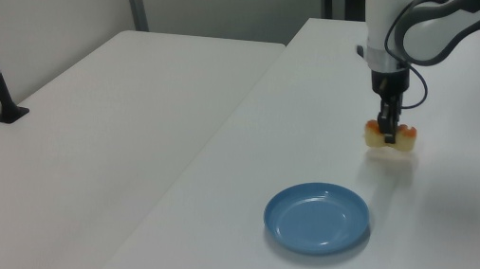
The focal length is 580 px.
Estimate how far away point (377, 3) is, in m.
1.036
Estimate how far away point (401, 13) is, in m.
1.040
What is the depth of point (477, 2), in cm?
90.2
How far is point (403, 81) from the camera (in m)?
1.130
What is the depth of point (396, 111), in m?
1.175
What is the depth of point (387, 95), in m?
1.142
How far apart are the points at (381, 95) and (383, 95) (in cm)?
0.4
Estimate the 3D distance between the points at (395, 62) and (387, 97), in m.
0.077
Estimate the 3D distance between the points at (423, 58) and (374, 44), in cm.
14.2
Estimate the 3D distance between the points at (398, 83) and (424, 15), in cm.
20.3
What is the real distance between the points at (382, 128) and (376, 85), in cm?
9.2
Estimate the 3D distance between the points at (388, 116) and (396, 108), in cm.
4.2
